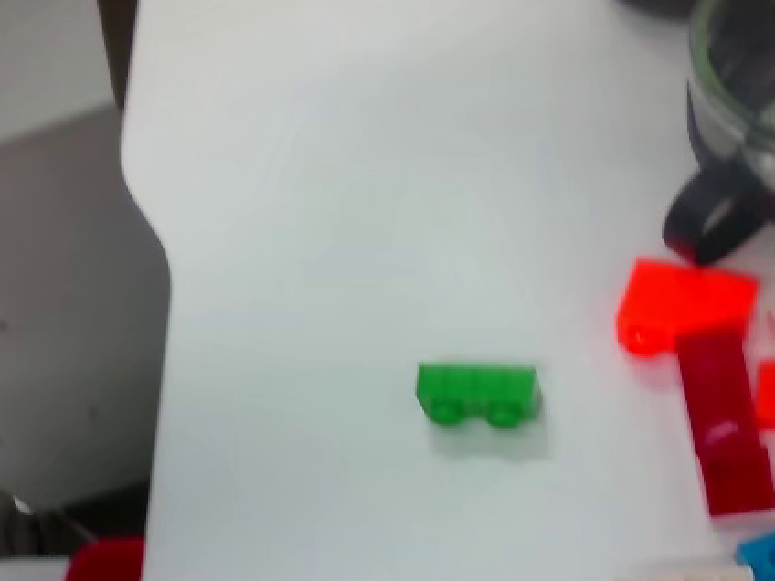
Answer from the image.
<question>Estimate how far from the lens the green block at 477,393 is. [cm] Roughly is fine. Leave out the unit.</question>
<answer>30</answer>
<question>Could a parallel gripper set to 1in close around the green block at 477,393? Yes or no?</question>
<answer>Yes.</answer>
